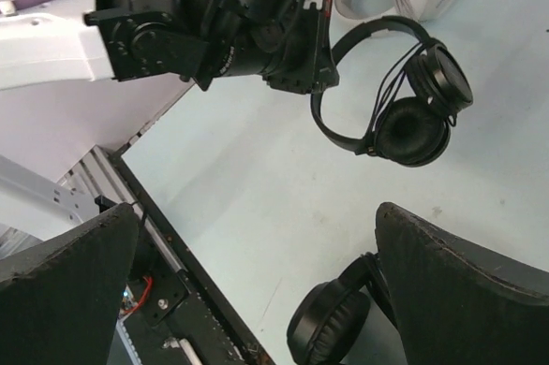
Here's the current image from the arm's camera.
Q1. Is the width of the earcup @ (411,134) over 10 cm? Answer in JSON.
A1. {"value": false}

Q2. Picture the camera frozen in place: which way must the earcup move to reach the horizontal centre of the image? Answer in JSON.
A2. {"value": "left"}

